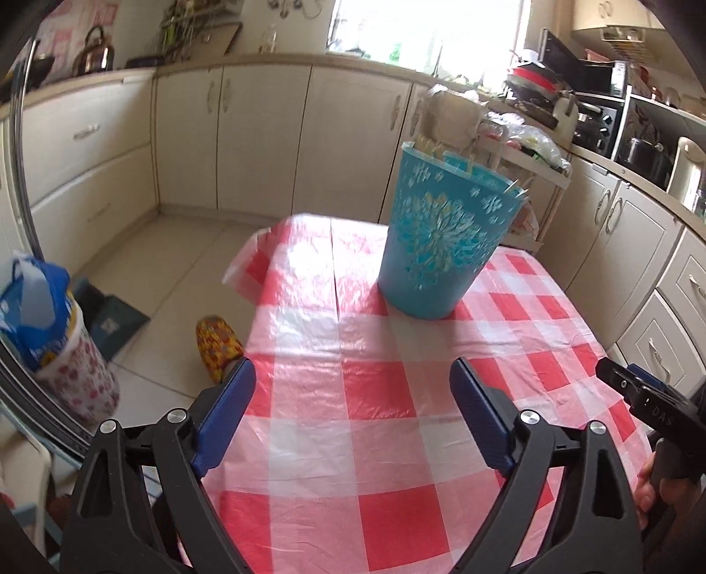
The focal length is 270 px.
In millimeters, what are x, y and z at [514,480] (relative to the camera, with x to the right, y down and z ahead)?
(40, 47, 45)

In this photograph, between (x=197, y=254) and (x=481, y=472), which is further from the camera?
(x=197, y=254)

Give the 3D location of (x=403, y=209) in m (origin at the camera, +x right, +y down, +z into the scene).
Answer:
(0.049, -0.073, 0.244)

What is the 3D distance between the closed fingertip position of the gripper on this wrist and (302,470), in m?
0.091

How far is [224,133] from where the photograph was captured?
91.1cm

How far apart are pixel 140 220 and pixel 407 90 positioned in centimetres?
130.9

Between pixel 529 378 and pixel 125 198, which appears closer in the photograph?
pixel 529 378

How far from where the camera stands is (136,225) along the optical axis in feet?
3.235

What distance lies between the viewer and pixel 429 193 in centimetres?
21.2

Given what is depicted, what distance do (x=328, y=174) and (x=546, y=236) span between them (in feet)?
3.284

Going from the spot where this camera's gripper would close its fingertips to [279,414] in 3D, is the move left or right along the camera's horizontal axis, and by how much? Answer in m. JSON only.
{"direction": "left", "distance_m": 0.051}

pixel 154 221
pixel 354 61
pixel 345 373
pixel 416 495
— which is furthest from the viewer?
pixel 154 221

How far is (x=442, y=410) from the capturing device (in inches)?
8.02

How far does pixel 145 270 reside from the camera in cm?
84.5

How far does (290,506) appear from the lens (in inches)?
4.86

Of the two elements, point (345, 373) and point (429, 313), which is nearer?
point (345, 373)

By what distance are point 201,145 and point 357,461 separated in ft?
4.138

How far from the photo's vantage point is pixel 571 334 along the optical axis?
31.5cm

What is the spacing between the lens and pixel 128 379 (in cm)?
52.5

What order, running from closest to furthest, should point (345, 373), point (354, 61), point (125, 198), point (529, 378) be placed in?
point (345, 373) → point (529, 378) → point (354, 61) → point (125, 198)

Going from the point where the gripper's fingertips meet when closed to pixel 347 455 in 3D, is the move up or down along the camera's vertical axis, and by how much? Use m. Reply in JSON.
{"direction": "down", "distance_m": 0.080}

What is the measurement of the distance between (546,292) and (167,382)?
87.7cm

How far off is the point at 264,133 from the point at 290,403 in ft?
3.466

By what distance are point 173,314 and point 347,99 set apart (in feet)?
3.139

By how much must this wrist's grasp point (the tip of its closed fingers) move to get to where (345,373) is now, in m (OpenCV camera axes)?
(-0.005, 0.037, 0.087)

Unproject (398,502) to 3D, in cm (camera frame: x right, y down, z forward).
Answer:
(3.1, 14.3, 13.8)

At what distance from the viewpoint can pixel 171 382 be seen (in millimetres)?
568
